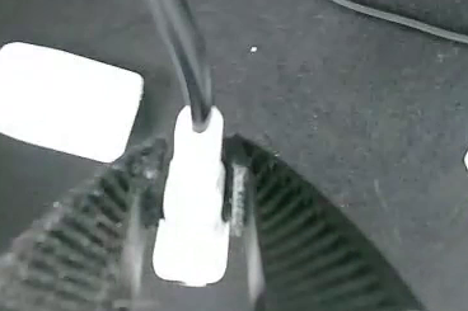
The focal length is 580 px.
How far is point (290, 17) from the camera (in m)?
0.199
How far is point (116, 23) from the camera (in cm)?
20.3
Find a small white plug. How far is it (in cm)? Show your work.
Pixel: (190, 257)
Edges: (187, 284), (202, 132)
Size in the image = sqrt((202 - 187)**2 + (284 - 132)**2) = 153 px
Physical size ~ 3.4 cm
Distance from the camera = focal length * physical size / size in the image = 580 * 3.4 / 153 = 12.9 cm
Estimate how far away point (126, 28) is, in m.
0.204
